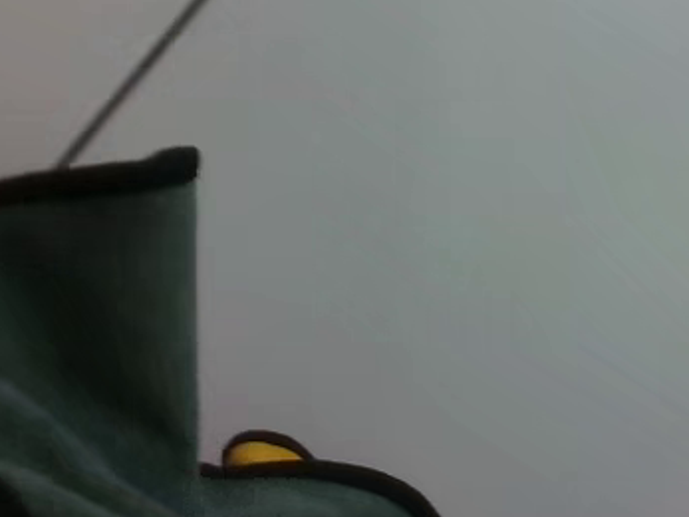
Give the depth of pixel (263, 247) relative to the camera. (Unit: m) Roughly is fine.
Around 0.45 m.
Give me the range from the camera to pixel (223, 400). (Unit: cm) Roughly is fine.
Around 45 cm.
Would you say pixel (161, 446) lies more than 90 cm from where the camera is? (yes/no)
No.
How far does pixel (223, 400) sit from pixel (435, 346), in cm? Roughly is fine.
Around 10 cm.
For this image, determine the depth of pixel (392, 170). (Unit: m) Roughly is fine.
Around 0.48 m.
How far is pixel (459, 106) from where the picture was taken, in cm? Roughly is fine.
Around 49 cm.
